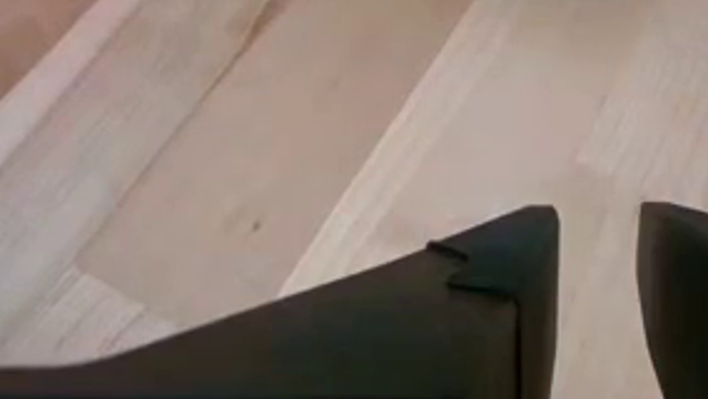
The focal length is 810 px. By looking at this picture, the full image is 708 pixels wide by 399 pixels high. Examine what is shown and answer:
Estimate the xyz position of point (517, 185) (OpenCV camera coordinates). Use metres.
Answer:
(0.044, -0.004, 0.212)

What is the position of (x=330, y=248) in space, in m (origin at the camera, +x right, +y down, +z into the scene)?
(-0.005, 0.012, 0.211)

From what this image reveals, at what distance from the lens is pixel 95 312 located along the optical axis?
21.1cm

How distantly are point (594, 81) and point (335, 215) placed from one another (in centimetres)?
8.2

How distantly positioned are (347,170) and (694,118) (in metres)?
0.10

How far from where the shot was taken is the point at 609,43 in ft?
0.75

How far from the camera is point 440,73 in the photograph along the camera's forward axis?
229 millimetres

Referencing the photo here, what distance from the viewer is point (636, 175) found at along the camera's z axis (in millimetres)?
209

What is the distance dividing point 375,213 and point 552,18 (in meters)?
0.08

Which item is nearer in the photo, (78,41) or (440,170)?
(440,170)

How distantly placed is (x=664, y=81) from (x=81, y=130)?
0.16 meters

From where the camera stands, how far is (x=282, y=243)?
21.3 centimetres

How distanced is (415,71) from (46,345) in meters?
0.11

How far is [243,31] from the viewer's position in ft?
0.80

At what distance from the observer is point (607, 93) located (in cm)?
22.1

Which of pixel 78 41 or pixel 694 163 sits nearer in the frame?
pixel 694 163

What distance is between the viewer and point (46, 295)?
0.21 meters

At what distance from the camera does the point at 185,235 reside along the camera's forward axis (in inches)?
8.53

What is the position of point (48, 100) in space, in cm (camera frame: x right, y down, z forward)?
(-8.2, -2.8, 23.9)

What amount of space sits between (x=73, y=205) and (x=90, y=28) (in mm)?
57

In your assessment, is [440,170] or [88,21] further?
[88,21]
